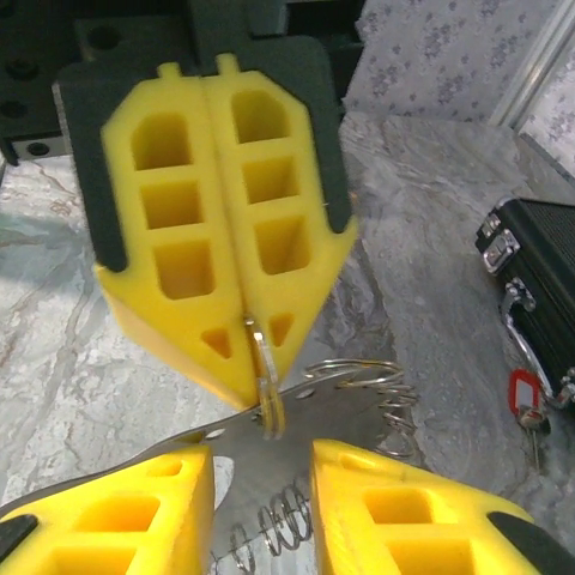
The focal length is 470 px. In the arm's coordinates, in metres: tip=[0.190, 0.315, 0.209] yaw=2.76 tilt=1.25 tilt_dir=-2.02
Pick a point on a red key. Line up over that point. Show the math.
Red key: at (524, 392)
Going straight down, the gripper lands: below the picture
Offset right in the picture ≈ 0.252 m
Offset up in the picture ≈ 0.162 m
Picture right, in the arm's axes = (cos(yaw), sin(yaw)) = (cos(2.76), sin(2.76)) = (-0.928, 0.372)
Picture up, in the arm's axes = (-sin(yaw), cos(yaw)) = (-0.372, -0.928)
Move = offset right × picture right + offset up × picture up = 0.252 × (-0.928, 0.372) + 0.162 × (-0.372, -0.928) = (-0.294, -0.057) m
Goal = tip + move = (0.190, 0.315) + (-0.294, -0.057) = (-0.104, 0.258) m
Distance to move = √((-0.294)² + (-0.057)²) = 0.299 m
Lined up before moving (within 0.02 m)? 0.299 ≥ 0.02, so no
